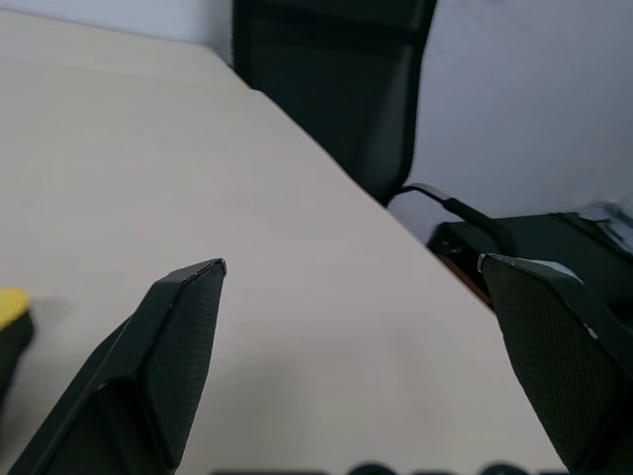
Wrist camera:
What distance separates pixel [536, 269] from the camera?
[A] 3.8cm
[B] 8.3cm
[B]
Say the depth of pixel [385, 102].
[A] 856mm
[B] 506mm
[A]
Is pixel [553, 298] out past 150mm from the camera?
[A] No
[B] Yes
[A]
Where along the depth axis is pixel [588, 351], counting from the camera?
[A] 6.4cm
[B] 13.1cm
[A]
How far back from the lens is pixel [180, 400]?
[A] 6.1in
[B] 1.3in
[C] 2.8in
[C]
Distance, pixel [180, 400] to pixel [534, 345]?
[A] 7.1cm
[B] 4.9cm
[A]
